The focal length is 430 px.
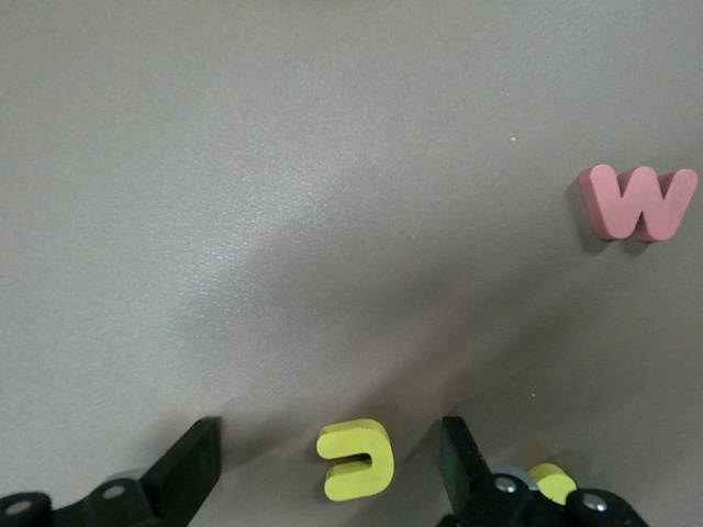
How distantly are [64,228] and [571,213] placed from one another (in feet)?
0.564

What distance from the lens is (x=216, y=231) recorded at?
14.3 centimetres

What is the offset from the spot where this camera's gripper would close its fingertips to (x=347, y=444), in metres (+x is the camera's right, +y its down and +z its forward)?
(0.008, -0.005, -0.026)

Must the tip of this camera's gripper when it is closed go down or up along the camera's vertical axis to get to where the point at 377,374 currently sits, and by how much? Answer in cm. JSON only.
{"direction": "up", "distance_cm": 2.6}

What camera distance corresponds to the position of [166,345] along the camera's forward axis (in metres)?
0.143

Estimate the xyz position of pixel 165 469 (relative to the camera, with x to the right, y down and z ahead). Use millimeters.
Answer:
(-53, 56, 118)

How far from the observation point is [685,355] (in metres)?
0.147

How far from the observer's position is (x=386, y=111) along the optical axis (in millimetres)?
143

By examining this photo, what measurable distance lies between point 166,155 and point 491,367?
131 mm

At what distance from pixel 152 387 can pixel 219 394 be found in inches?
0.90

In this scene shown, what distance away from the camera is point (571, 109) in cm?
14.4

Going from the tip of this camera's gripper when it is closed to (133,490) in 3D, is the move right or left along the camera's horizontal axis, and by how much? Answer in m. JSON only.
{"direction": "left", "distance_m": 0.045}

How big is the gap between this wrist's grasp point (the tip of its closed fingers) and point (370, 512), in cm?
3.3

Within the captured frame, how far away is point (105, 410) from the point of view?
14.4cm

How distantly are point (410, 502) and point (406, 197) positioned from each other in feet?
0.345

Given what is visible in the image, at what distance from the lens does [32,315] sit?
14.2 cm

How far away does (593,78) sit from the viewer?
14.4 centimetres

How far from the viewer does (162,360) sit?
0.471 feet

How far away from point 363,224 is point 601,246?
8.2 cm

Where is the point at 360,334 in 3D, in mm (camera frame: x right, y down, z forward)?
(2, 22, 144)

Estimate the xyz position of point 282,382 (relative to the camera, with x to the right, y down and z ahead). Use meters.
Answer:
(-0.024, 0.039, 0.144)
